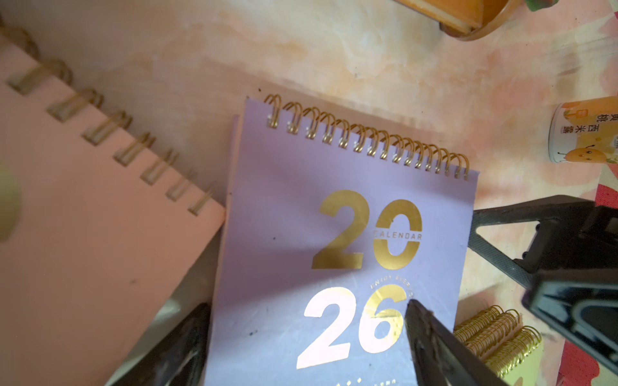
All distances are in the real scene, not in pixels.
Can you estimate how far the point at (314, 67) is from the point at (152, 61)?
6.6 cm.
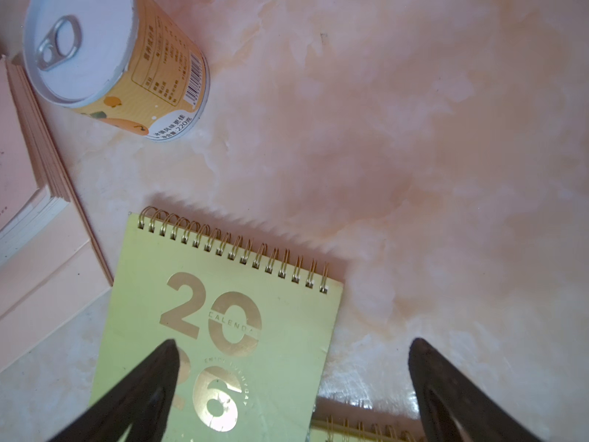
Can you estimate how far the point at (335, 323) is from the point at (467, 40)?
16.9 cm.
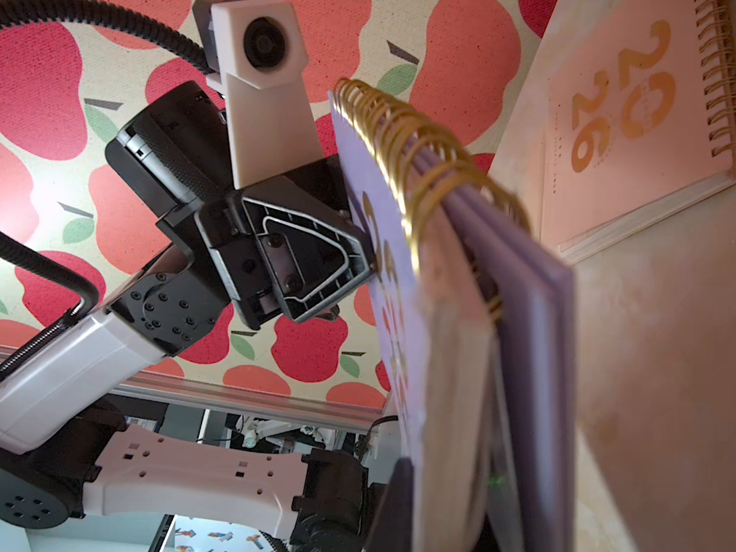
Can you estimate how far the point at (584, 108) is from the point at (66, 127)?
64.8 cm.
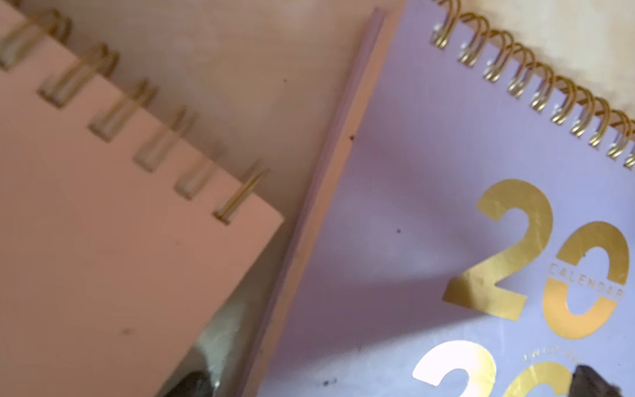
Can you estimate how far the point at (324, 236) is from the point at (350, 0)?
5.3 cm.
